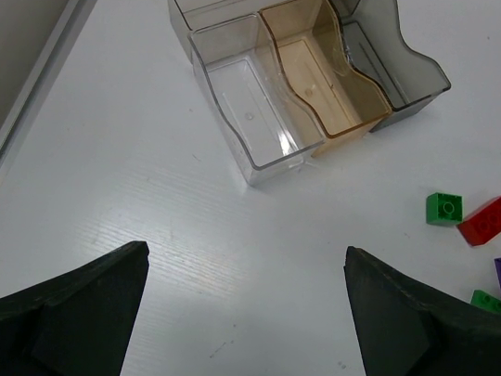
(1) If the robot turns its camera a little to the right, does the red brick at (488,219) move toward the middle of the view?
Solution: Yes
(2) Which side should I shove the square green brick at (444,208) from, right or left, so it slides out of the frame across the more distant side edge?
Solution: Right
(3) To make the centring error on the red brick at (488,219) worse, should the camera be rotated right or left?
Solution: Left
